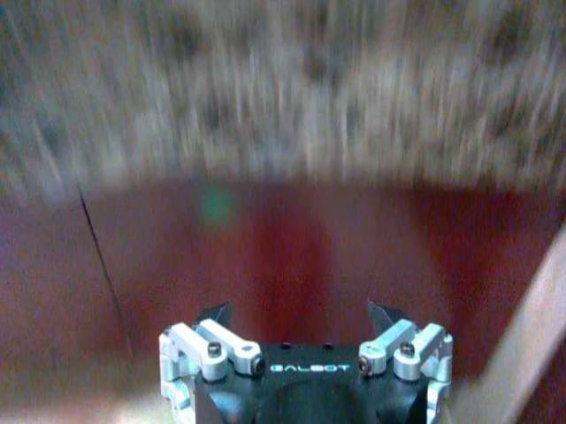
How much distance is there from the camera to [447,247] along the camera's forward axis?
0.481 meters

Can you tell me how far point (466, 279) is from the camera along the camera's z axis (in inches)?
20.07

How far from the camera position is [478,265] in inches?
19.40
